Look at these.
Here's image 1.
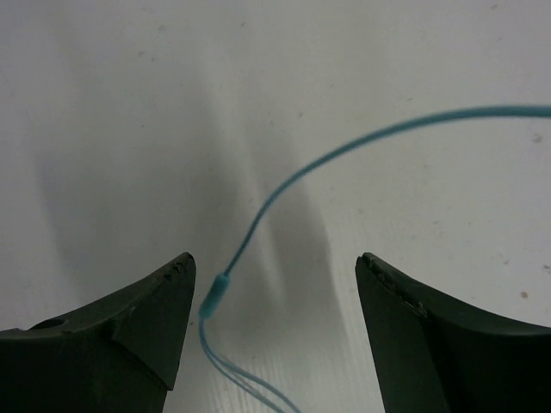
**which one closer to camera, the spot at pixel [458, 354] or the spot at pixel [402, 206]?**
The spot at pixel [458, 354].

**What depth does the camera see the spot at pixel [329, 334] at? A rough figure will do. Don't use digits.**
Eighteen centimetres.

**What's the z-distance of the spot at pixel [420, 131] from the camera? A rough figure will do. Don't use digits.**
Twenty-one centimetres.

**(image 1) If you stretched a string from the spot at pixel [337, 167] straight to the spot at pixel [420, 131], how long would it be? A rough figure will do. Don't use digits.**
Six centimetres.

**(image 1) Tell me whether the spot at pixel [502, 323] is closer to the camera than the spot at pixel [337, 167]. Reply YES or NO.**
YES.

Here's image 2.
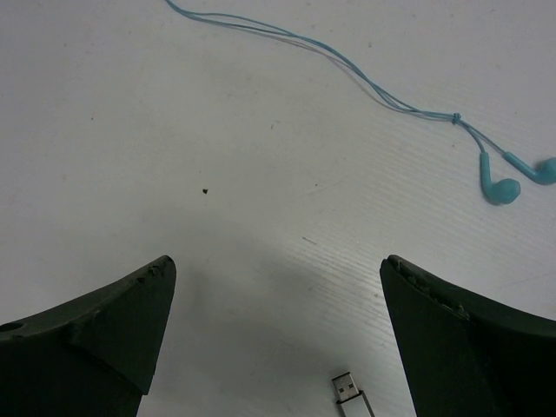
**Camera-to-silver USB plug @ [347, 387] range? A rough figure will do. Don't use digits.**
Nineteen centimetres.

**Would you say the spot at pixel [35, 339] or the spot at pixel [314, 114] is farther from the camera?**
The spot at pixel [314, 114].

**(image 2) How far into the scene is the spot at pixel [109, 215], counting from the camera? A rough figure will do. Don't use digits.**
Twenty-three centimetres.

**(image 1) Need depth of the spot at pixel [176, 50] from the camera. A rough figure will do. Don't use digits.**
Eighteen centimetres.

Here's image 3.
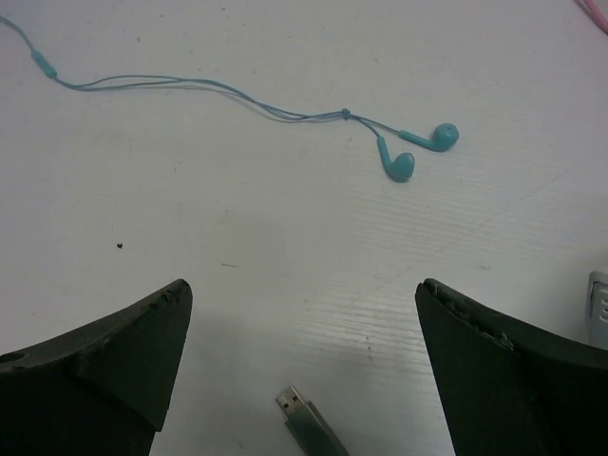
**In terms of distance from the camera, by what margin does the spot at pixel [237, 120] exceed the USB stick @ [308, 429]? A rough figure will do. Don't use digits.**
Seven centimetres.

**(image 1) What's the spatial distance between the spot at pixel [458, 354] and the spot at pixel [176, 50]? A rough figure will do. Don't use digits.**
Nineteen centimetres.

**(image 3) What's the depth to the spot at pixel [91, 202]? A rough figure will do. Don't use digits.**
Twenty-six centimetres.

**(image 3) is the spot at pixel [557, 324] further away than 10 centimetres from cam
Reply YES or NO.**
YES.

